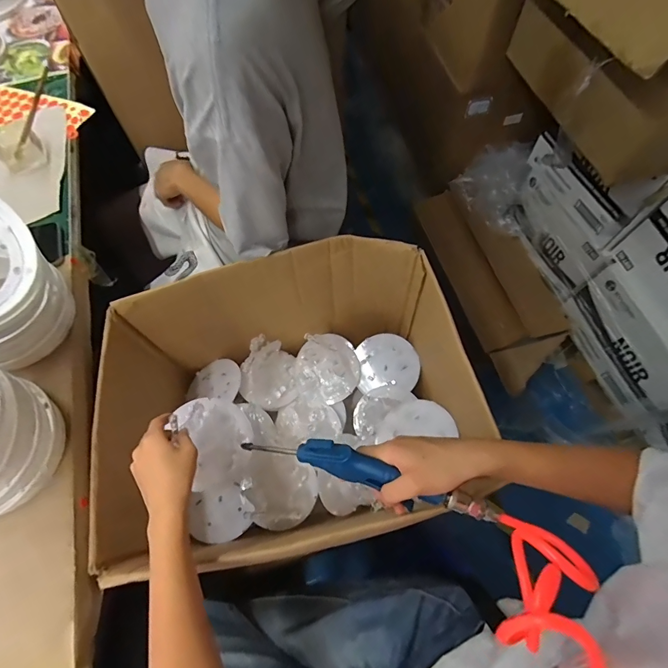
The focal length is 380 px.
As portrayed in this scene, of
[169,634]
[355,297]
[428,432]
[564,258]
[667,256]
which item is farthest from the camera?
[564,258]

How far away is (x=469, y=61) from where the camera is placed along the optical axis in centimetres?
109.6

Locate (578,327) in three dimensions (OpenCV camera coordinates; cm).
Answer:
(73.6, -1.9, 114.9)

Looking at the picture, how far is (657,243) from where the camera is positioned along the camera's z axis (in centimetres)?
90.0

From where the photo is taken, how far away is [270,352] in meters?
0.75

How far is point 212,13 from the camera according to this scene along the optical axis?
31.9cm

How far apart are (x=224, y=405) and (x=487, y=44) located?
3.735ft

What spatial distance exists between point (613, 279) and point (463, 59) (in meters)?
0.76

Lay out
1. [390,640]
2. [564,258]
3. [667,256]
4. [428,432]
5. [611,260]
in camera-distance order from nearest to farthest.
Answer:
[390,640], [428,432], [667,256], [611,260], [564,258]

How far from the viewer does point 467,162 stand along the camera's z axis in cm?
138.9

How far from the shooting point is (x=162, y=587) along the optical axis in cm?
33.7

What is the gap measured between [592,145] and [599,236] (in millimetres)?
313

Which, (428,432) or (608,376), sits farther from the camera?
(608,376)

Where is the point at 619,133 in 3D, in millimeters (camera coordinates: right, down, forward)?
(545, -382, 727)

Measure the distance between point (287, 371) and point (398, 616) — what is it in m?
0.43

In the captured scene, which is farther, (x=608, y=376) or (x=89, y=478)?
(x=608, y=376)

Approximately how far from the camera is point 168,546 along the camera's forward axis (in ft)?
1.17

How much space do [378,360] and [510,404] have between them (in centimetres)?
73.5

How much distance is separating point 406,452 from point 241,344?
0.46m

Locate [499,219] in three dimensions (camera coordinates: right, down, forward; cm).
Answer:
(57.7, -39.8, 132.8)

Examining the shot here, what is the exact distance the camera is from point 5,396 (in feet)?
1.20

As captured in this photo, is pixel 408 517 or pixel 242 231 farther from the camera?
pixel 242 231

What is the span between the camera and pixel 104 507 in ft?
1.45
